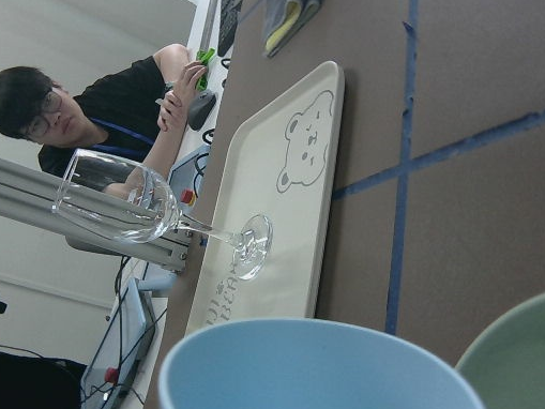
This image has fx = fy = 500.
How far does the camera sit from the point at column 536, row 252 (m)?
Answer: 0.260 meters
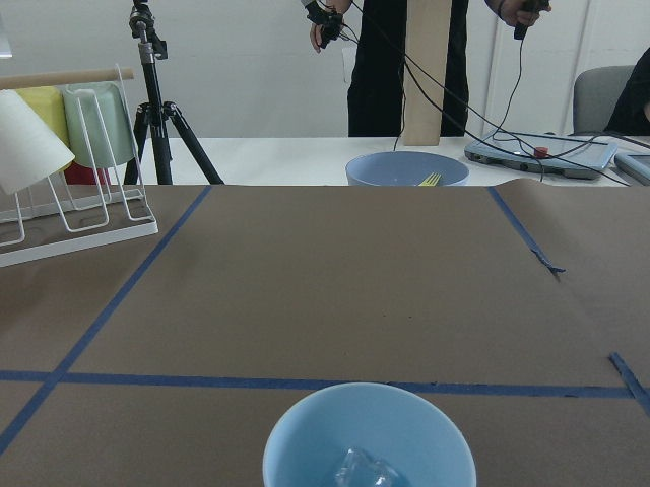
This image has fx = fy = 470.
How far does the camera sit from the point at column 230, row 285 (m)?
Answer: 0.440 meters
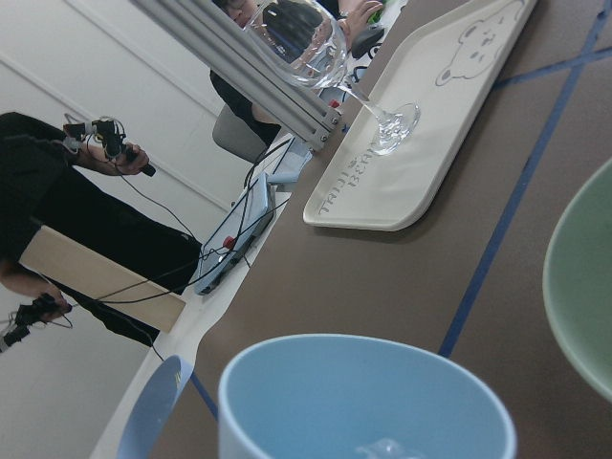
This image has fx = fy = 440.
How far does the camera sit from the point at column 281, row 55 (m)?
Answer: 0.434 meters
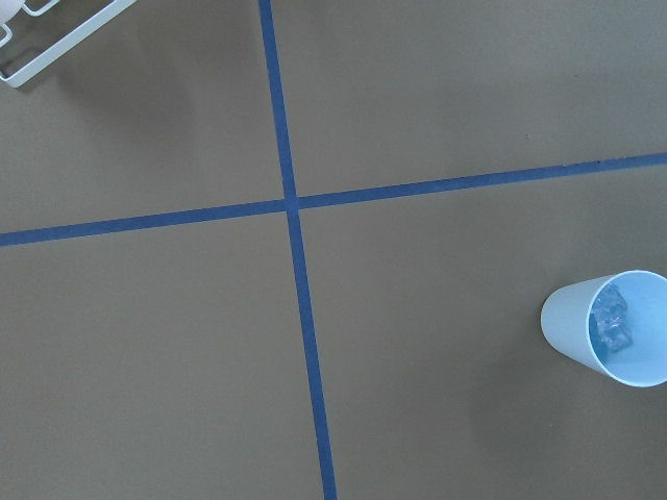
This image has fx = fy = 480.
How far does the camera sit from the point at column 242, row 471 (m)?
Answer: 0.377 meters
